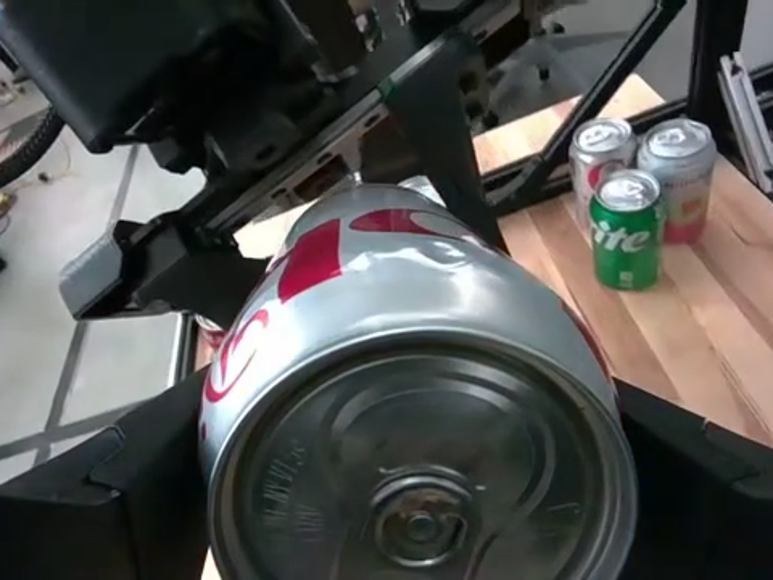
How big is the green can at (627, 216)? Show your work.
Physical size ~ 12.5 cm
Endpoints: (627, 169), (627, 289)
Apparent size = 289 - 169 = 120 px
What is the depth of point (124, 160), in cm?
334.5
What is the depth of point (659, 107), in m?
0.674
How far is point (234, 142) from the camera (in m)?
0.158
